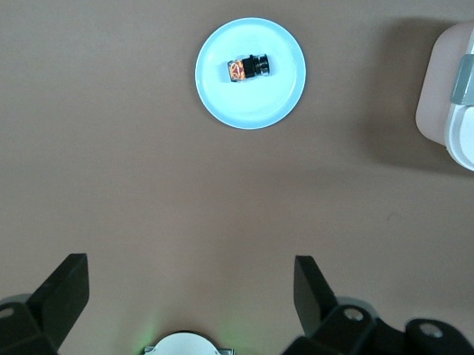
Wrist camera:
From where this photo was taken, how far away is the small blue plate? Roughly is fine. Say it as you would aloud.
sixty-one centimetres

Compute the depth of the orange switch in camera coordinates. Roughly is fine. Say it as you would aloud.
fifty-eight centimetres

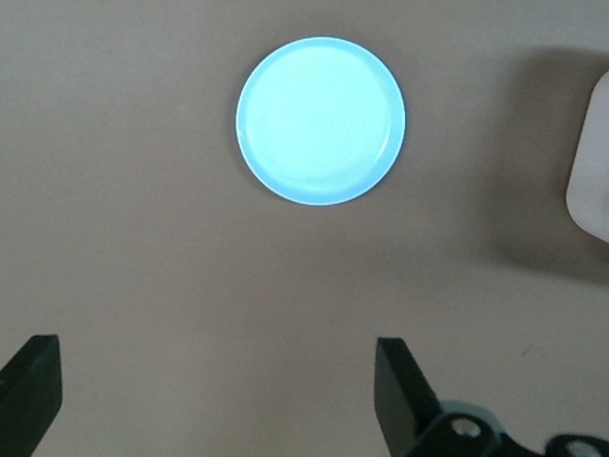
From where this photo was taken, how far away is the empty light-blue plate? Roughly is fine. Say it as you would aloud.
sixty centimetres

